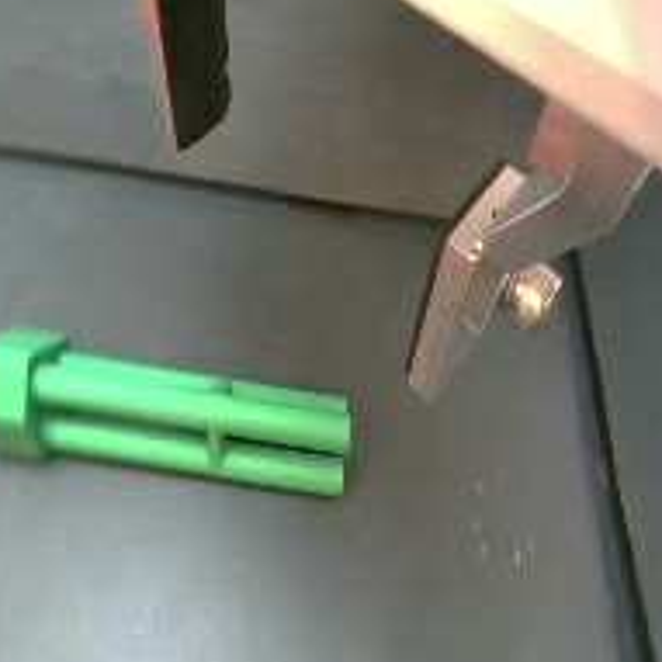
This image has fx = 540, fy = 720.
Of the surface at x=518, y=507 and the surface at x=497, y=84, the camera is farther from the surface at x=497, y=84.
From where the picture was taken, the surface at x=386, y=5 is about 27.6 centimetres away.
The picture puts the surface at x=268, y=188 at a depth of 29.4 centimetres.
